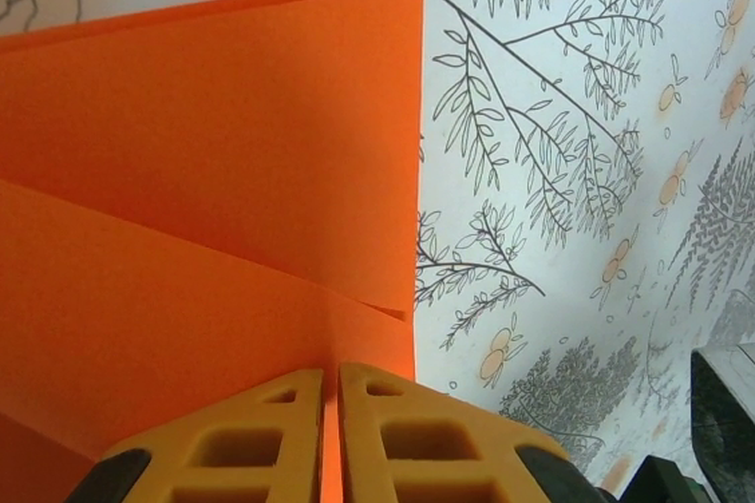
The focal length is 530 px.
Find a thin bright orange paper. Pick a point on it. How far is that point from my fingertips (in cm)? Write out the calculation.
Where the fingertips would meet: pixel (331, 391), depth ~ 9.3 cm
Thin bright orange paper: pixel (158, 205), depth ~ 6.4 cm
Ahead = object depth - fingertip depth = 6.4 - 9.3 = -2.9 cm
Right of the fingertips ~ -2.2 cm
Down from the fingertips ~ -3.4 cm
Distance = sqrt(ahead**2 + right**2 + down**2) = sqrt((-2.9)**2 + (-2.2)**2 + (-3.4)**2) = 5.0 cm
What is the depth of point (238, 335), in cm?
7.2
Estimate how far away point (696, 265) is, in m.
0.238
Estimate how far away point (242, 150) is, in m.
0.069
